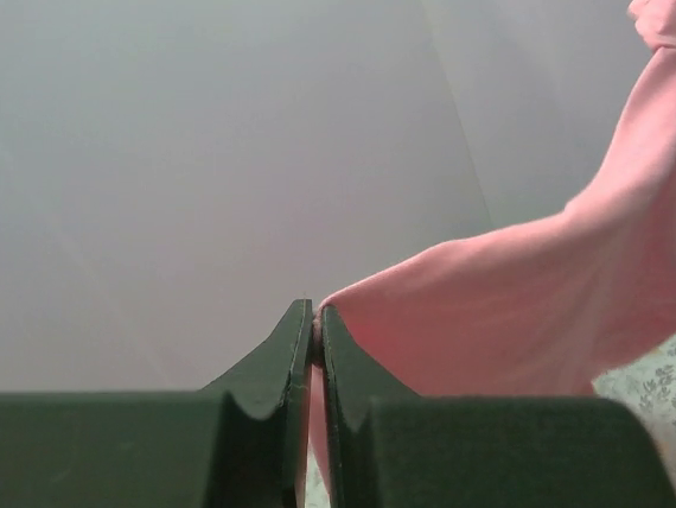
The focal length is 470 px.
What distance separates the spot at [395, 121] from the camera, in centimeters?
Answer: The spot at [395, 121] sits about 97.8 cm away.
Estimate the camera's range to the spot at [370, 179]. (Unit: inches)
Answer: It's roughly 37.8 in from the lens.
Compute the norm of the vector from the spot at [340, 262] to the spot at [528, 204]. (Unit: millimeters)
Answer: About 460 mm.
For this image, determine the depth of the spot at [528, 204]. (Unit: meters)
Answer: The camera is 1.065 m from the spot at [528, 204].
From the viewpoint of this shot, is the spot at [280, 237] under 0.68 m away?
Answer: no
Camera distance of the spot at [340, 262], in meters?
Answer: That's 0.940 m.
